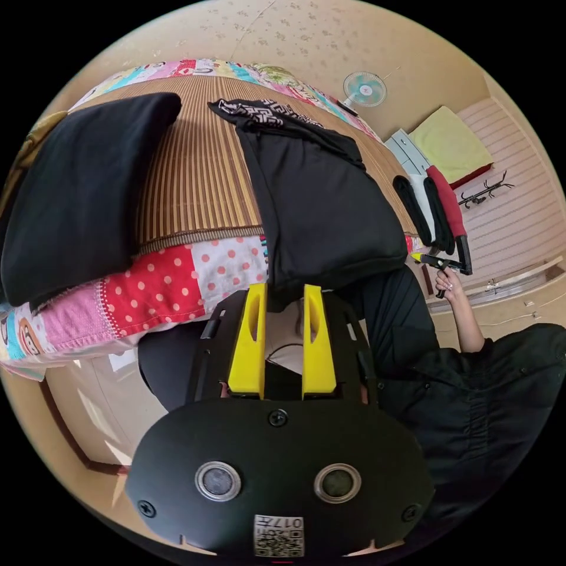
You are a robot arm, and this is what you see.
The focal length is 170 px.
<question>Checking: how far is the patchwork quilt located at (177,283) from my camera right now?</question>
<answer>About 14.9 centimeters</answer>
<question>Give the depth of the surface at (423,218) relative to the camera.</question>
<answer>About 52.3 centimeters</answer>
<question>Determine whether the surface at (387,180) is located at a distance greater than 40 centimeters from the camera.</question>
<answer>Yes</answer>
<question>How much further from the lens than the surface at (346,379) is the surface at (273,226)?</question>
<answer>About 13.2 centimeters</answer>
<question>depth from camera for the surface at (332,405)</question>
<answer>About 4.9 centimeters</answer>
<question>is the surface at (223,199) more distant from the lens than the surface at (302,194)</question>
<answer>No</answer>
<question>What's the depth of the bamboo mat located at (194,171) in this frame?</question>
<answer>About 17.1 centimeters</answer>
